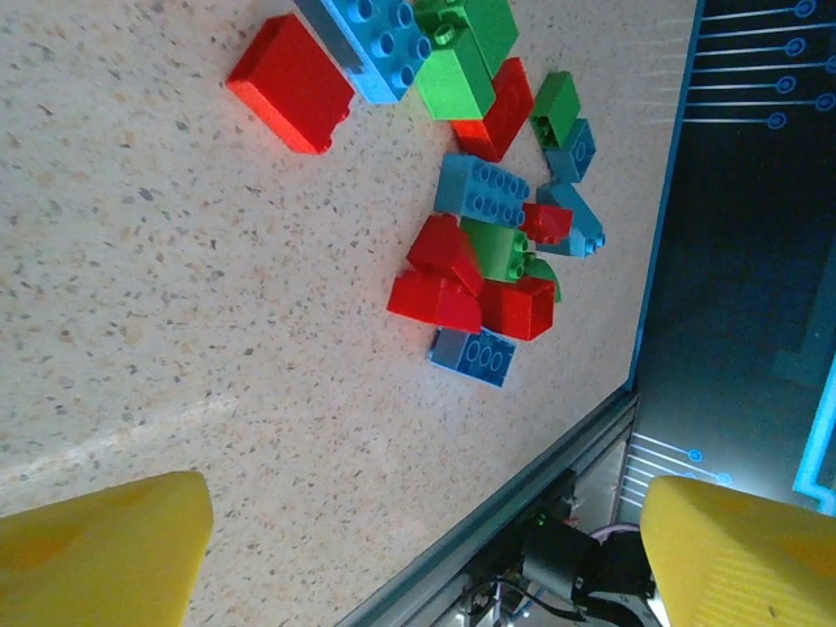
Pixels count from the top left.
side-to-side offset of the blue brick at (379, 39) from fingertips Left 1.9 centimeters
The gripper needs to line up with the red brick at (293, 85); what side-to-side move does that take? Left 4.9 centimeters
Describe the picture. Red, green and blue toy building bricks lie in a loose group on a speckled pale surface, with two yellow gripper fingers at the image edge.
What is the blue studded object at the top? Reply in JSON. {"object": "toy building brick"}
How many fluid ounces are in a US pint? There are 16 US fluid ounces in a US pint.
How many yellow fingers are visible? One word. Two
